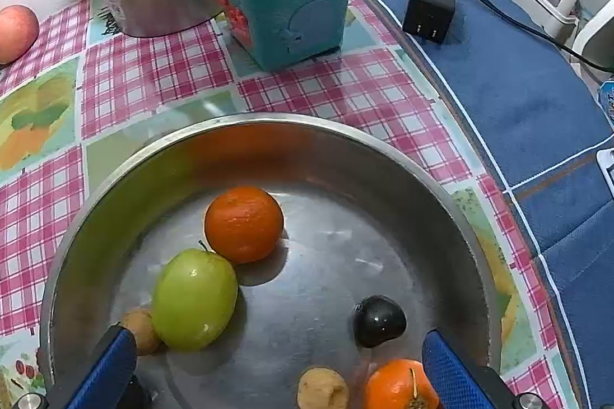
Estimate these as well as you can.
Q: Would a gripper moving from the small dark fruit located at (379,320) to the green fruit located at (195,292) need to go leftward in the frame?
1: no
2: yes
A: 2
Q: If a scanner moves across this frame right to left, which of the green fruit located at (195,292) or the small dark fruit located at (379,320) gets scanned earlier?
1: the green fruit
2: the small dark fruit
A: 2
